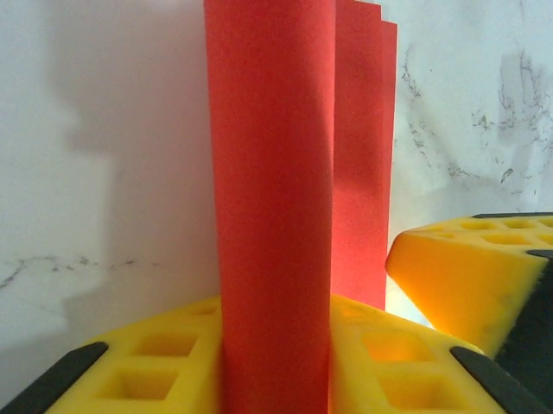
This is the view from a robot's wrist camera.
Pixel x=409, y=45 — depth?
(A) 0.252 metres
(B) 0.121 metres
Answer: B
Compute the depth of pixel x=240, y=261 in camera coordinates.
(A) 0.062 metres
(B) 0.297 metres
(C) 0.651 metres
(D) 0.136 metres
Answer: A
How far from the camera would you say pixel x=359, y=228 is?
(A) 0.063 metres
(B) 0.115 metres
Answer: B
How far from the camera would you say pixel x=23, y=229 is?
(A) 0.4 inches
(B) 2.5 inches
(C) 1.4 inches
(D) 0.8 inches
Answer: B
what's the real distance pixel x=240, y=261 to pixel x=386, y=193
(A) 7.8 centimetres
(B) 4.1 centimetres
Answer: A
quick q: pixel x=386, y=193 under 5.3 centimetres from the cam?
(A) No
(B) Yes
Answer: A
